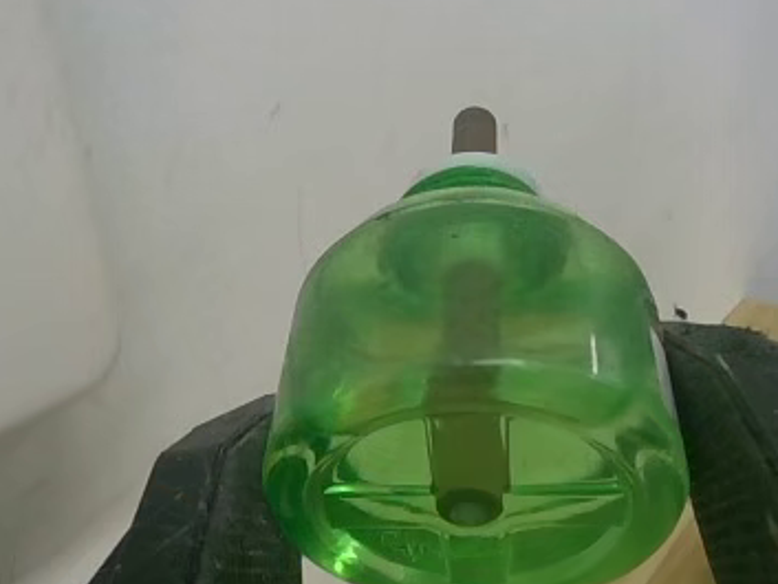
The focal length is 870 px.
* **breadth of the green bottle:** 4.8 cm
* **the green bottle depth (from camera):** 8.3 cm
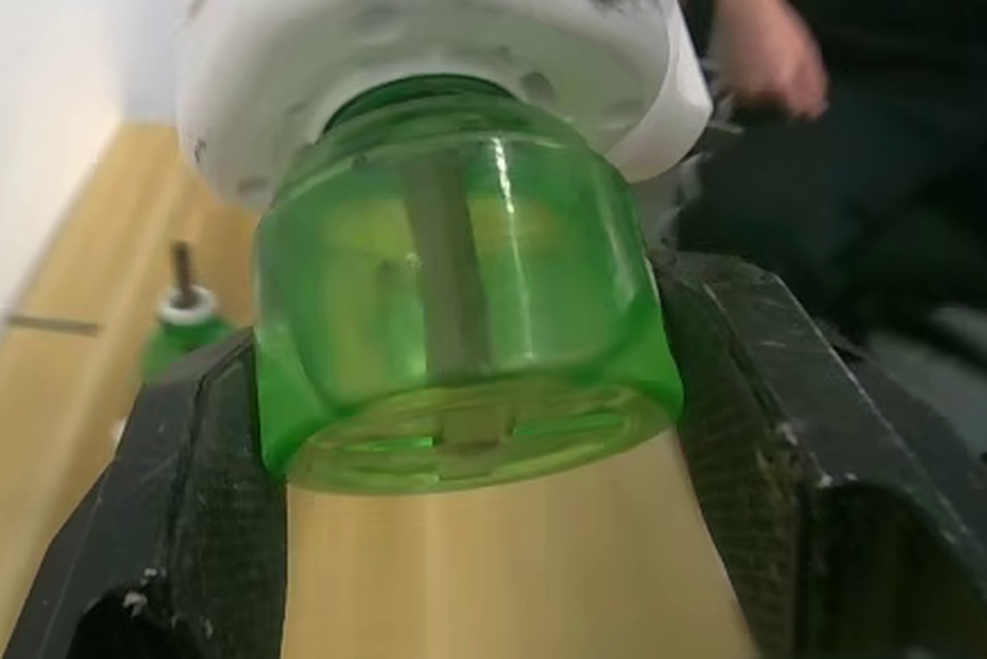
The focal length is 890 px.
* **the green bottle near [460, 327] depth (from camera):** 7.5 cm
